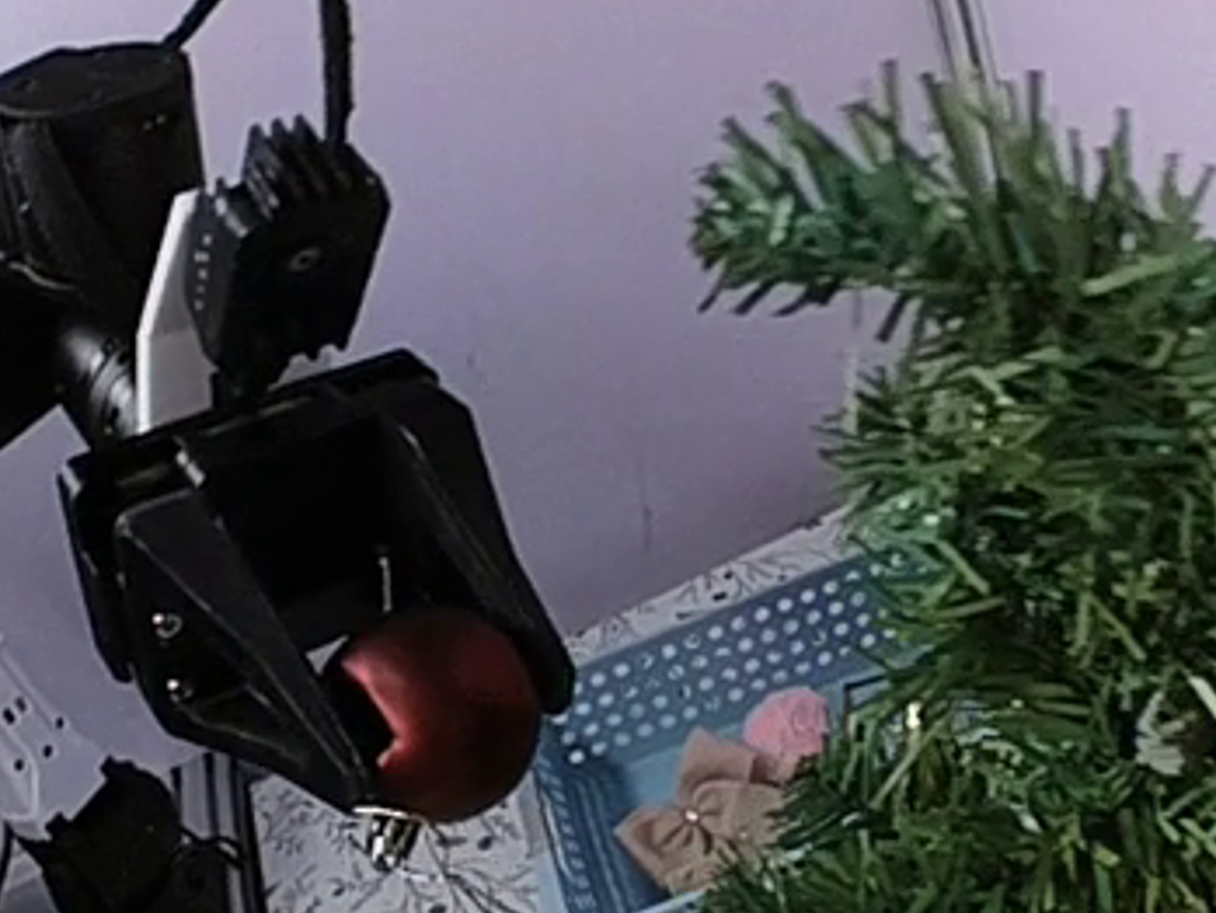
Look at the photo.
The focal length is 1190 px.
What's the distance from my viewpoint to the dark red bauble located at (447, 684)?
23.6 centimeters

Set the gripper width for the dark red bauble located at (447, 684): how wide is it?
3.3 centimeters

